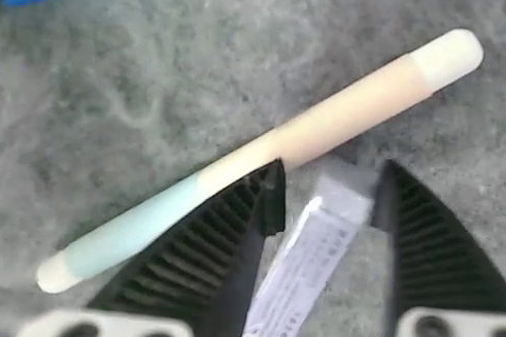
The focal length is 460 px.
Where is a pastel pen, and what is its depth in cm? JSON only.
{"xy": [319, 123], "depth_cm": 12.0}
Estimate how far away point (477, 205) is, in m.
0.132
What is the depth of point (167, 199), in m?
0.130
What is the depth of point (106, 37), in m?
0.118
